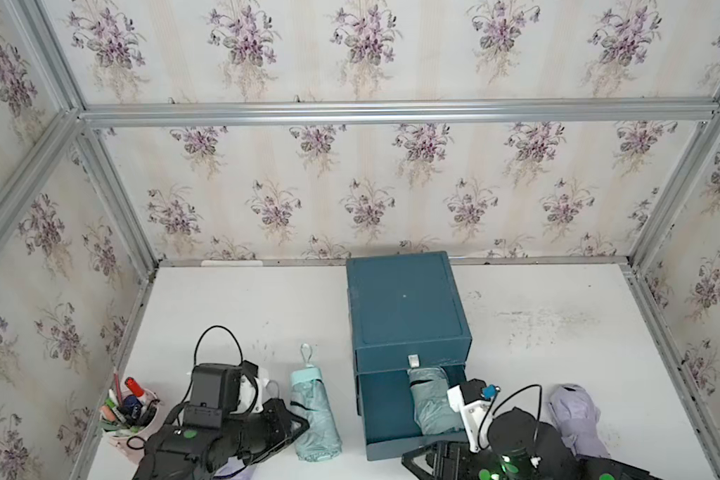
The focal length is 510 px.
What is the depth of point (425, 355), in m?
0.835
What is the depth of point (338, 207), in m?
1.165
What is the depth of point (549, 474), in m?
0.541
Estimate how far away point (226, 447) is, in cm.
64.3
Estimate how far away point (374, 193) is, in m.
1.146
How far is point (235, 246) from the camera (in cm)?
123.5
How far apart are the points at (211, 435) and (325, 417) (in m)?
0.269
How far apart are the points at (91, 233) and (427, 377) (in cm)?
73.8
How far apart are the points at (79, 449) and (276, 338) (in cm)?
42.3
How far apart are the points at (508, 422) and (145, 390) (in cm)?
62.8
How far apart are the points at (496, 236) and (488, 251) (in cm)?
4.5
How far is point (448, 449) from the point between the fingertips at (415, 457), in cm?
9.1
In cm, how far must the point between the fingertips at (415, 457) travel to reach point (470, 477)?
10.8
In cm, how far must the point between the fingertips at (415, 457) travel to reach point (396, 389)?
19.1
